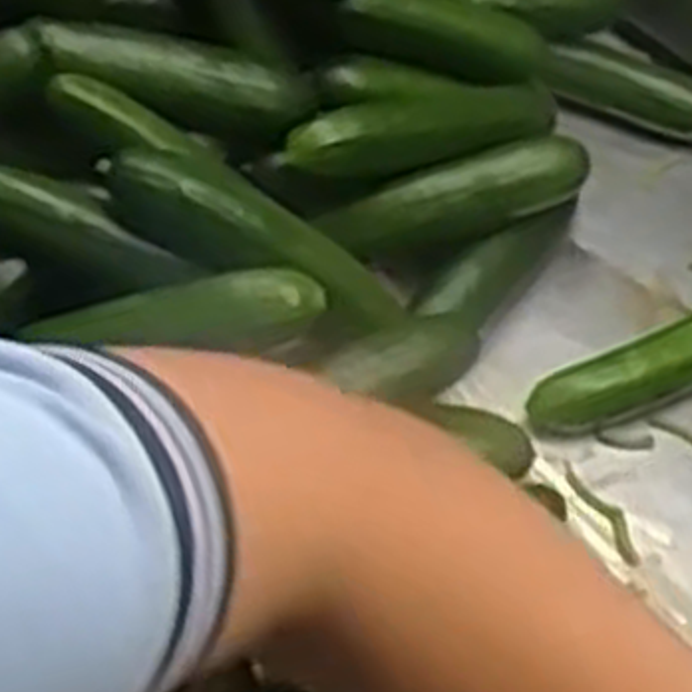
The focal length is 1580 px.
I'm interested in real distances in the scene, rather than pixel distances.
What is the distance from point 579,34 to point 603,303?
4.83 inches

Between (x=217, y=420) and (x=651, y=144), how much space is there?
389 millimetres

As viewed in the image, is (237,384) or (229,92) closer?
(237,384)

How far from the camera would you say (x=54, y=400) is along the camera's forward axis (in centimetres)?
32.6

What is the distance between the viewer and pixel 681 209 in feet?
2.27

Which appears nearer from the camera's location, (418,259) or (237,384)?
(237,384)

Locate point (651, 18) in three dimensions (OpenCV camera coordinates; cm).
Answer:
(14.0, -15.0, 72.3)

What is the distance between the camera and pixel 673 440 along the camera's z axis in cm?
64.1

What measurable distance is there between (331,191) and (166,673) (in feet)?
1.06

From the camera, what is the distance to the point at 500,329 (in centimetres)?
66.3

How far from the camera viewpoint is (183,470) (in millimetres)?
341

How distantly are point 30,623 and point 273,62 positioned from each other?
38.7 cm

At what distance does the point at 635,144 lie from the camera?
27.84 inches

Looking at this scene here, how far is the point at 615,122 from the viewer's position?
704 mm

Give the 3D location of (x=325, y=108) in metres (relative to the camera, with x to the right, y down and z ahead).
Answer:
(-0.008, -0.095, 0.626)

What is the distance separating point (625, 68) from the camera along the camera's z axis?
69.0 cm

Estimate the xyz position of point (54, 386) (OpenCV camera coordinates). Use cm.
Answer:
(-6.0, 0.8, 32.8)

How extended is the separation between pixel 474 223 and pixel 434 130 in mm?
41

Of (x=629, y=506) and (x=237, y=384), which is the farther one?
(x=629, y=506)

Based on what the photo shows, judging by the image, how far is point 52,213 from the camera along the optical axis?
1.932 ft

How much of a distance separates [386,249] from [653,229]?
12.8 cm
